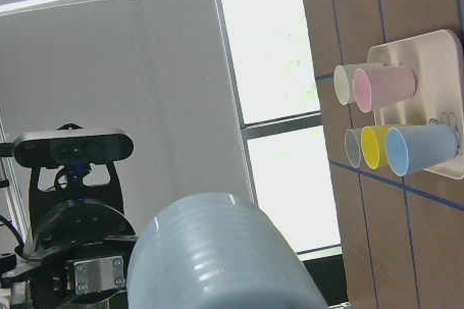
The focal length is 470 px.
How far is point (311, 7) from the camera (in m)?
1.283
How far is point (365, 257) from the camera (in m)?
1.264
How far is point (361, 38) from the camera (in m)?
0.993
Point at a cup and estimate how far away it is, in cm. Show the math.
Position in the image: (417, 148)
Endpoints: (417, 126), (426, 168)
Span in the image = sqrt((426 - 417)^2 + (168 - 126)^2) = 43 px
True span: about 6.4 cm
Depth = focal length * true span / span in the image = 470 * 6.4 / 43 = 70.0 cm
